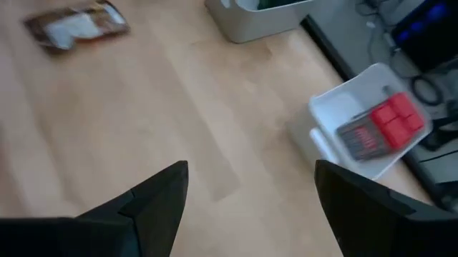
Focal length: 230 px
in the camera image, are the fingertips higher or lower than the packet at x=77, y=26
lower
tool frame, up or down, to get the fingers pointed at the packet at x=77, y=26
up
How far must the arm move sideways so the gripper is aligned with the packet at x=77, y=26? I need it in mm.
236 mm left
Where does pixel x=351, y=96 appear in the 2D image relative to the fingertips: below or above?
above
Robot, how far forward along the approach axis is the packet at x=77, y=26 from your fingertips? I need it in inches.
10.8 in
